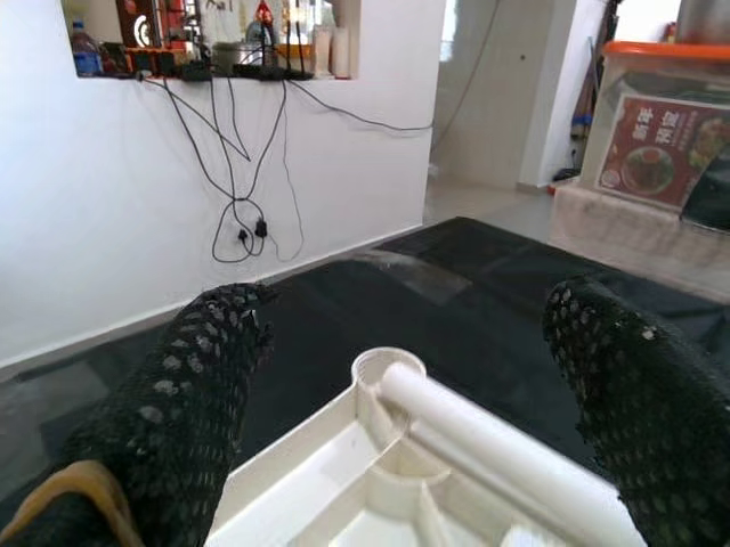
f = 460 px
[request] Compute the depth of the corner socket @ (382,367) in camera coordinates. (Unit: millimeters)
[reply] approx. 336 millimeters
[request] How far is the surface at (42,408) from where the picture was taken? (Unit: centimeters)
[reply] approx. 32.6 centimeters
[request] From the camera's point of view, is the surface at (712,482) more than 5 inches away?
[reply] no
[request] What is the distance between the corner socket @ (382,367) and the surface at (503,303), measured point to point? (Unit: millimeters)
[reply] approx. 207 millimeters
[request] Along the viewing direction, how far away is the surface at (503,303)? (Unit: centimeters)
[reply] approx. 49.1 centimeters
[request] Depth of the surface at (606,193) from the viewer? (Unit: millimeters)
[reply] approx. 925 millimeters
